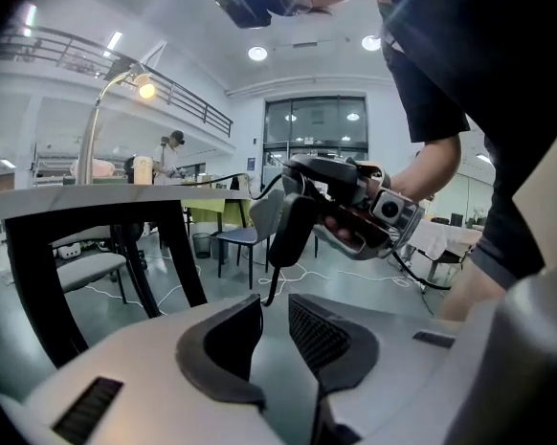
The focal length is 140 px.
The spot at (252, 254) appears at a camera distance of 1.03 metres.
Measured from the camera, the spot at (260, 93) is 3.89 metres away.
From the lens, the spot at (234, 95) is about 3.95 metres away.
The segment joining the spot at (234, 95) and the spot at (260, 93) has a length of 0.90 metres.
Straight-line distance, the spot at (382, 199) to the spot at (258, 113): 5.42 metres.
